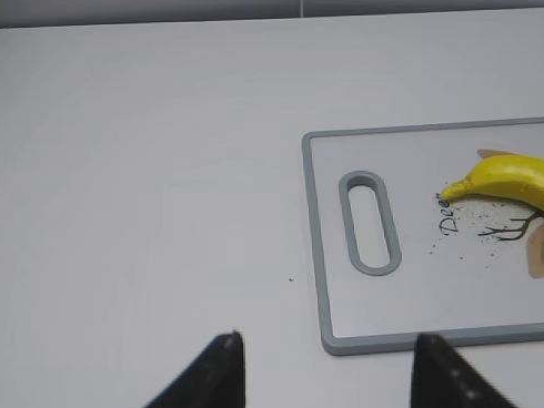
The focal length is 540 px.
I need to center on the banana located at (x=535, y=182). Shift left or right?
=> right
How much more must the gripper move forward for its fingers to be level with the banana located at (x=535, y=182)?
=> 31.7 centimeters
